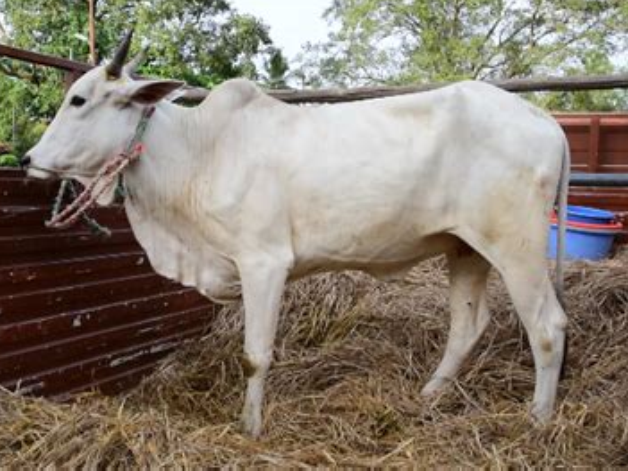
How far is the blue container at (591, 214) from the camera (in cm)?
503.5
